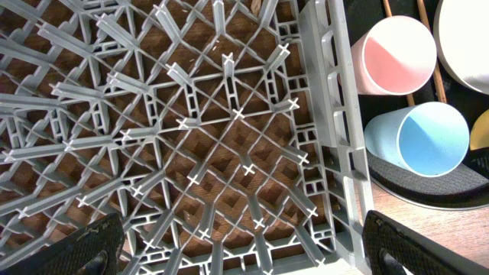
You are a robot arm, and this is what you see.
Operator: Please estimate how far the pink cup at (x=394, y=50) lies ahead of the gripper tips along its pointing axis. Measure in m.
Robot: Around 0.203 meters forward.
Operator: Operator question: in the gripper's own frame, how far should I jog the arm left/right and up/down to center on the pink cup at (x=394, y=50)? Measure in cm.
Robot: The gripper should go 15.8 centimeters to the right and 4.1 centimeters up.
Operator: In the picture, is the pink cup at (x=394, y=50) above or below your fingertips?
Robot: In the picture, the pink cup at (x=394, y=50) is above the fingertips.
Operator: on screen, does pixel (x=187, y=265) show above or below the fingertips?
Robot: Pixel (x=187, y=265) appears below the fingertips in the picture.
